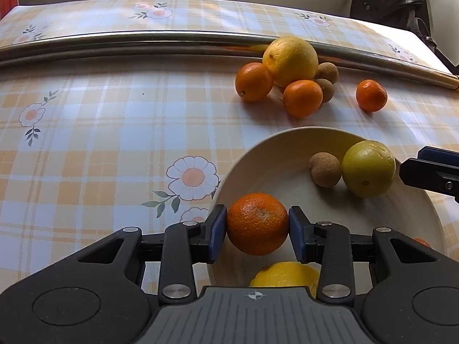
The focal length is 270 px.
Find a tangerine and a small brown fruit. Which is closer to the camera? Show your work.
Tangerine: pixel (258, 223), depth ≈ 13.5 cm
Small brown fruit: pixel (325, 169), depth ≈ 20.7 cm
Depths: 13.5 < 20.7
Answer: tangerine
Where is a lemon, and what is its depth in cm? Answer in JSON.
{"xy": [287, 274], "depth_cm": 13.1}
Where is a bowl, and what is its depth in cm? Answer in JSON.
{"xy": [432, 214], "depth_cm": 20.1}
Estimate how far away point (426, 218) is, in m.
0.204
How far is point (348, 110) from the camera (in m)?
0.297
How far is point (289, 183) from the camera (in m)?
0.216
